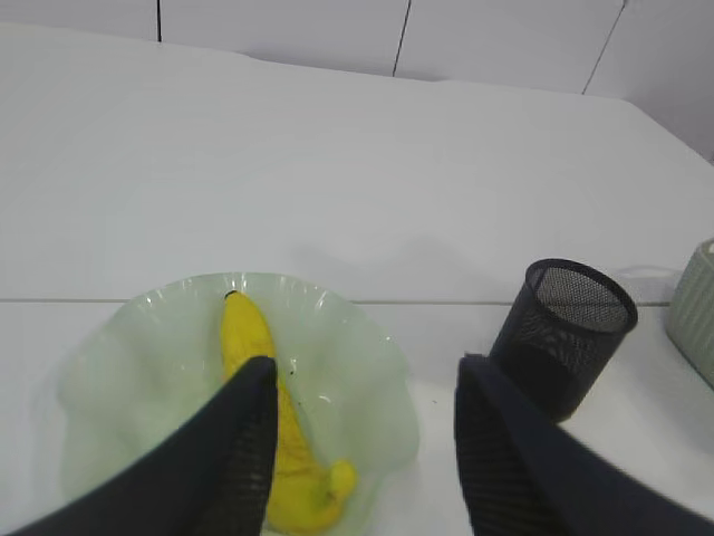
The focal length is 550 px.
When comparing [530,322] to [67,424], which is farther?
[530,322]

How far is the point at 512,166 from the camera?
783 mm

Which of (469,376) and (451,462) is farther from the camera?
(451,462)

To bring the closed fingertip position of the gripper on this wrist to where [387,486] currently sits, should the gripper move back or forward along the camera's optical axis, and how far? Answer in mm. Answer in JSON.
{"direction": "forward", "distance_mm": 246}

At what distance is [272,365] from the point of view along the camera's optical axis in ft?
0.373

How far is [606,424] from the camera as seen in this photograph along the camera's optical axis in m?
0.442

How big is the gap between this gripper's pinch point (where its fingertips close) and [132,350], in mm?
288

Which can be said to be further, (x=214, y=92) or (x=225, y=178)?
(x=214, y=92)

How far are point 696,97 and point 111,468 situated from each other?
124.7cm

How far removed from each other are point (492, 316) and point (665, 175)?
52.0 centimetres

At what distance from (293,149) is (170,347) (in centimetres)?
37.6

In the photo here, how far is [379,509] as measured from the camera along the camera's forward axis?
1.157 feet

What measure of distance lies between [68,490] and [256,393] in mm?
240

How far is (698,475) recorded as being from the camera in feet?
1.380

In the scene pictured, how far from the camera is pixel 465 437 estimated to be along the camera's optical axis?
0.111m

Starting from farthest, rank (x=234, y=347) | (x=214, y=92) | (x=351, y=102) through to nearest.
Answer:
1. (x=351, y=102)
2. (x=214, y=92)
3. (x=234, y=347)

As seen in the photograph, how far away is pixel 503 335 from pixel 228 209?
1.006 feet

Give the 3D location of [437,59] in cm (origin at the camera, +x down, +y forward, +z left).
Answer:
(-34.2, 99.5, -14.3)

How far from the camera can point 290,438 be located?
339mm

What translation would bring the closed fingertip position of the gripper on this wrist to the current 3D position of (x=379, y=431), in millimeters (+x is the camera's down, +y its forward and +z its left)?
(88, 241, -12)

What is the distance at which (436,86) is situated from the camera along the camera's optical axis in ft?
3.222

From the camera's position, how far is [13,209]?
1.673ft

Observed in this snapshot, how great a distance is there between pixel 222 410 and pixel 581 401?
400 millimetres

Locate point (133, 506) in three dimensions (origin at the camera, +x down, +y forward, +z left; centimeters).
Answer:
(3.1, 6.6, 2.7)

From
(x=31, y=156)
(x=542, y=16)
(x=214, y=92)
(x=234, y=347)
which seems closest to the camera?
(x=234, y=347)

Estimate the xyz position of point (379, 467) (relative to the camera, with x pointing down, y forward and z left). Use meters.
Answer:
(0.137, 0.346, -0.013)

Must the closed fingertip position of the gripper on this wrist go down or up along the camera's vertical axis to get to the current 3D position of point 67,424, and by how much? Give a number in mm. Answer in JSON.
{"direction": "down", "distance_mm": 64}
